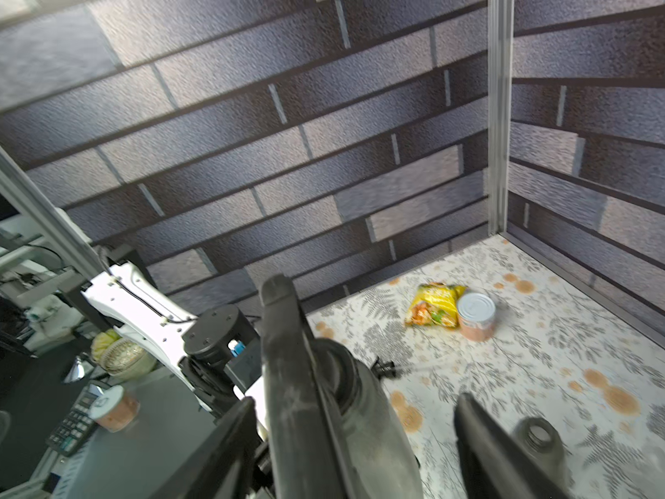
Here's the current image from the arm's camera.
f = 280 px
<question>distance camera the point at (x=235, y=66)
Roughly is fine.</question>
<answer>Around 548 mm.</answer>
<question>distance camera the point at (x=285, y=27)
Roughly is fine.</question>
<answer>Around 534 mm.</answer>
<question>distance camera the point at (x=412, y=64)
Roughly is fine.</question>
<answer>Around 604 mm.</answer>
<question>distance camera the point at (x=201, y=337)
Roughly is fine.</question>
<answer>Around 278 mm.</answer>
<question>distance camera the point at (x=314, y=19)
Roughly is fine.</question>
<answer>Around 537 mm.</answer>
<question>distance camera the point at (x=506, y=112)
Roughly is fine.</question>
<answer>Around 661 mm.</answer>
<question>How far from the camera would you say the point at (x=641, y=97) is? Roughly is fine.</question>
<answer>Looks like 400 mm.</answer>
